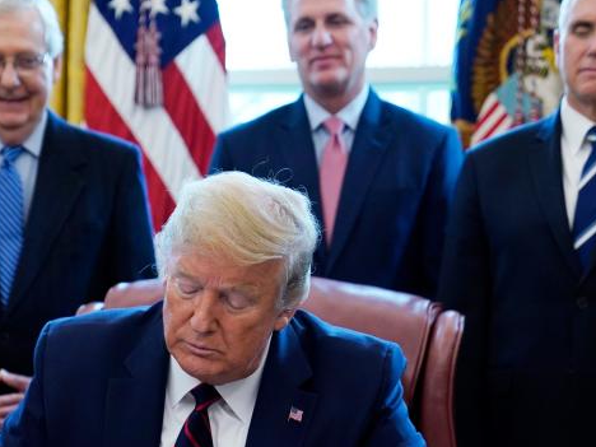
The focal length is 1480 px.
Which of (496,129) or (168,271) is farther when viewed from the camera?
(496,129)

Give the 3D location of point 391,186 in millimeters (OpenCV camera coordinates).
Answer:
(252, -99, 4017)

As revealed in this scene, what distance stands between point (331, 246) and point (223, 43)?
158 cm

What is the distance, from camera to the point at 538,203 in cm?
385

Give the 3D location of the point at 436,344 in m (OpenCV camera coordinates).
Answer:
(0.27, 0.24, 2.93)

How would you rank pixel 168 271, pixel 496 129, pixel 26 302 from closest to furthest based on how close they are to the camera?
pixel 168 271
pixel 26 302
pixel 496 129

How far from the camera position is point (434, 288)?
4.08m

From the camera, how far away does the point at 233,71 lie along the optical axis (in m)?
5.80

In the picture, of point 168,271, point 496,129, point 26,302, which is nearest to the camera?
point 168,271

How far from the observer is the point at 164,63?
5.30m

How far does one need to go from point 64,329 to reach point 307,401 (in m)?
0.49

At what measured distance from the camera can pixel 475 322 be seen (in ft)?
12.6

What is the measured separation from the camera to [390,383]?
2747 millimetres

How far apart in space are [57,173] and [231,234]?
5.07ft

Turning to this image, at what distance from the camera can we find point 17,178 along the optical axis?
3978 millimetres

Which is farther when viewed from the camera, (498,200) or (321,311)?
(498,200)

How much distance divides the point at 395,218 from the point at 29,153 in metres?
1.01

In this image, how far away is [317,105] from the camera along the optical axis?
423 cm

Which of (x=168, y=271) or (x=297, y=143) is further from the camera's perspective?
(x=297, y=143)

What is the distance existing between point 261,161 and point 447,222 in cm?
53

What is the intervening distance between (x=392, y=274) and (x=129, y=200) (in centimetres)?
75

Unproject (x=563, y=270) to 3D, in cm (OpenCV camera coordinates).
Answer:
(67, 12, 379)

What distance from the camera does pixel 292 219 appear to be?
2.60 meters
